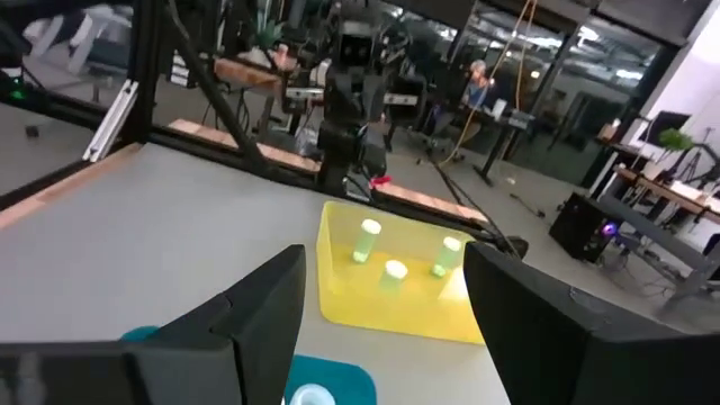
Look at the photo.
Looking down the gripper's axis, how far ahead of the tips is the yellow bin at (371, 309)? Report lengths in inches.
9.7 in
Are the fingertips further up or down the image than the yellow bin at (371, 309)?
up
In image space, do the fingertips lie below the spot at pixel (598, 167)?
yes
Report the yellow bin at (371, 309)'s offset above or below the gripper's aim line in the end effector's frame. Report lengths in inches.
8.0 in down
